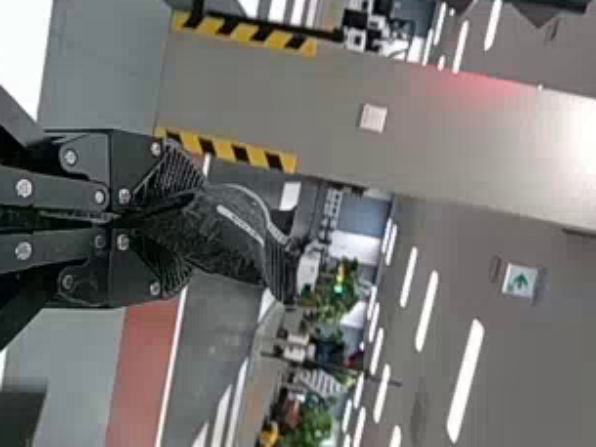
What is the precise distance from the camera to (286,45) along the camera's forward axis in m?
2.168

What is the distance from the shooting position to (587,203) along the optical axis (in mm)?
2028

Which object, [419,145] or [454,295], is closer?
[419,145]

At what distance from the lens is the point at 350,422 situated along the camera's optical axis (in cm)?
706.6

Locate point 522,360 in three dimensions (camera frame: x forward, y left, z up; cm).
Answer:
(299.1, -167.0, -102.1)

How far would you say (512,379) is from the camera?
3089 mm

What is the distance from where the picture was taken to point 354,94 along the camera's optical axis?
214.5cm

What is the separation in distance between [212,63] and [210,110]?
0.239 metres

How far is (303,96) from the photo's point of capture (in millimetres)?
2179

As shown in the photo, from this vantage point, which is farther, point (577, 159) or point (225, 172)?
point (225, 172)

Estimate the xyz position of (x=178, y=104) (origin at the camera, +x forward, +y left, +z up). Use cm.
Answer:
(226.0, 61.2, 62.1)

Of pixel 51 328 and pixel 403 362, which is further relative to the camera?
pixel 403 362

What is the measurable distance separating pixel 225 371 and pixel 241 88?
3534 mm

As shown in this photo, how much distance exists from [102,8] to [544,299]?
309.1cm

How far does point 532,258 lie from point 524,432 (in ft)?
4.126

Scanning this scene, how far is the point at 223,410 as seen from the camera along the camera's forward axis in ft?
16.636

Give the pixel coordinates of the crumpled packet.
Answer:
(235, 237)

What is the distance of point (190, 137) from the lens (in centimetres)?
227.4
